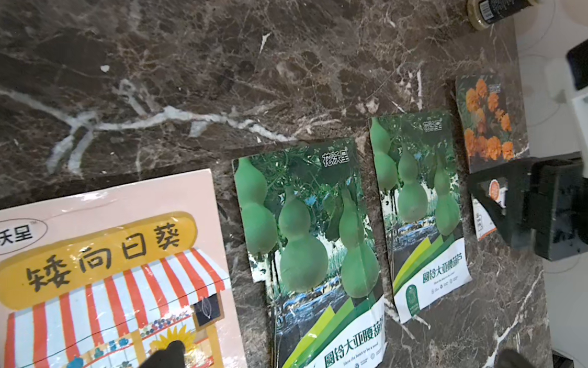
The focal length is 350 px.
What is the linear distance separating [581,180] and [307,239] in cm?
19.9

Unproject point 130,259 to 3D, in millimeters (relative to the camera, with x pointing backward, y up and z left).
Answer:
(-201, -38, 86)

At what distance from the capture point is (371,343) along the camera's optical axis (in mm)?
283

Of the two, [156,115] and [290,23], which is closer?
[156,115]

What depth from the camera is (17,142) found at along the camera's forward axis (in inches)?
7.16

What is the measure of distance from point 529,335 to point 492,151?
24.2 centimetres

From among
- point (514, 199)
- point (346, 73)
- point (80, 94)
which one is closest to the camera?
point (80, 94)

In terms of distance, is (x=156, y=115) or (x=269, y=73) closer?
(x=156, y=115)

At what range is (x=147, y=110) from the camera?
0.211m

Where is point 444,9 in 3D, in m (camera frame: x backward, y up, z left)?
(-0.366, 0.181, -0.168)

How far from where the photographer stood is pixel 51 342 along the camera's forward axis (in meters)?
0.181

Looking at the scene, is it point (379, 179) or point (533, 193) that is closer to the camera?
point (533, 193)

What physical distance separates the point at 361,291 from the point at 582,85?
0.706 feet

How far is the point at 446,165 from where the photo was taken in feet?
1.158

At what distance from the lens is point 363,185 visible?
0.298 metres

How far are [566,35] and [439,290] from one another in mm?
407

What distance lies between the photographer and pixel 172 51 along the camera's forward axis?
0.219 meters

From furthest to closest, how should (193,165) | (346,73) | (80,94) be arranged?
(346,73), (193,165), (80,94)

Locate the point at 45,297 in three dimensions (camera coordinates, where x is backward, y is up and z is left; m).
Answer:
(-0.180, -0.049, 0.114)

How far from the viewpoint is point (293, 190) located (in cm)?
25.4

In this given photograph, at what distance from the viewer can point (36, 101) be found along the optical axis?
186mm

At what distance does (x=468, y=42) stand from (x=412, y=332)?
0.310m

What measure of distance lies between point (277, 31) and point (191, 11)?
0.061 metres
